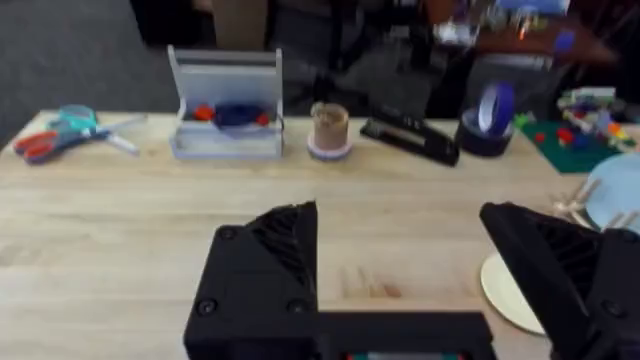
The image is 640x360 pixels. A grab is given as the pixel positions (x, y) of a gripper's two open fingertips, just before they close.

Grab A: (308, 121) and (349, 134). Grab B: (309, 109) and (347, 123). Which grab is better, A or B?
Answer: A

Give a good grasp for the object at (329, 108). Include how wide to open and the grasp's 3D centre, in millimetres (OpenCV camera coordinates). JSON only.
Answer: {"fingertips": [[305, 128], [353, 132]], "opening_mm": 83, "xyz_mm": [21, -92, 629]}

